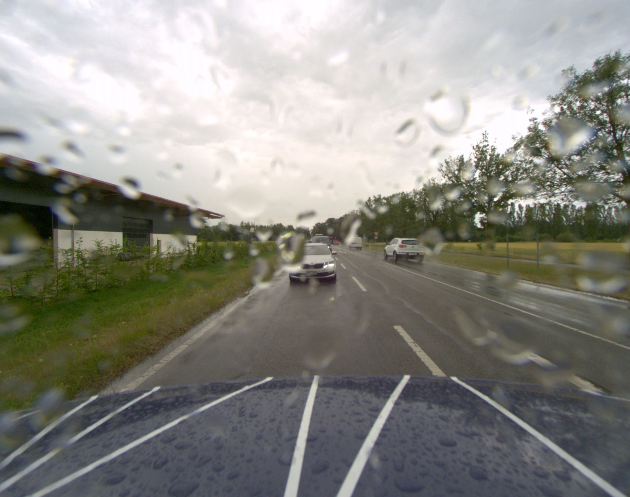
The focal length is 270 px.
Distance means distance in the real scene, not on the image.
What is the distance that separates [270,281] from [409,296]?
5630 mm

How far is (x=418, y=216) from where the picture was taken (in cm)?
4484

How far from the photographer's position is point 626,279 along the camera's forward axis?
1063 cm

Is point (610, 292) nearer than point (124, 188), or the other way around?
point (610, 292)

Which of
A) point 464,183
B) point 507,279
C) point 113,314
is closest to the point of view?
point 113,314

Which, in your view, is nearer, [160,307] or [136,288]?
[160,307]

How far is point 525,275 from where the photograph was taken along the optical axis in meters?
12.3

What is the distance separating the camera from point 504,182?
89.7ft

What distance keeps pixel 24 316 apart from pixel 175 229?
4137 centimetres

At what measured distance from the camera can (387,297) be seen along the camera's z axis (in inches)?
290

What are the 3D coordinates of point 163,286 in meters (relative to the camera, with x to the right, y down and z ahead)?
(-6.29, 1.58, 11.17)

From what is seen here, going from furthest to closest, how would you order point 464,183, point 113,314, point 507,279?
point 464,183 > point 507,279 > point 113,314

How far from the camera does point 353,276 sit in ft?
38.6

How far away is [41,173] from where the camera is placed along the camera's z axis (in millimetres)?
20561

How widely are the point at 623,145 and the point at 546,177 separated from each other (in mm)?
3284

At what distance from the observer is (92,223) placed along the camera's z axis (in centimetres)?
2820

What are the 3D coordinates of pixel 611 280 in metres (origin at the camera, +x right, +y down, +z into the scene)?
(12.04, 1.28, 10.71)

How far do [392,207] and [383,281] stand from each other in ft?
179

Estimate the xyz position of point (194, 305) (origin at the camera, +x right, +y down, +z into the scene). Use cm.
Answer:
(-293, 140, 658)

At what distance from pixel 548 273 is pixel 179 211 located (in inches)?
1896

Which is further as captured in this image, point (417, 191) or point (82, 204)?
point (417, 191)

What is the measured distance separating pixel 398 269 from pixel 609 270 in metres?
11.7

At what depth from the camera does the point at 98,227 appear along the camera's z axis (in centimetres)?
2896
